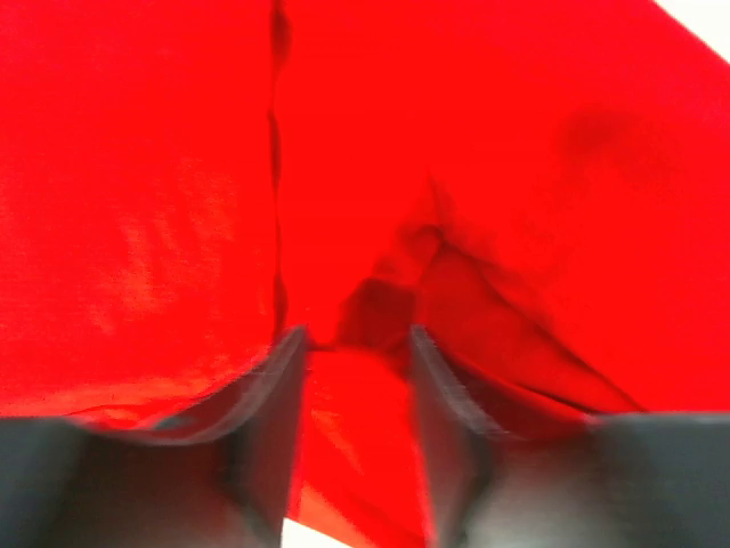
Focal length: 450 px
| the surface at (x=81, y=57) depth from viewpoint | 15 cm |
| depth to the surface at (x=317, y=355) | 18 cm |
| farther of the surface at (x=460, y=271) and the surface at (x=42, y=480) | the surface at (x=460, y=271) |
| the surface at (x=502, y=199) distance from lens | 16 cm |
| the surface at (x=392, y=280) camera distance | 17 cm |
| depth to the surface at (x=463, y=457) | 7 cm |
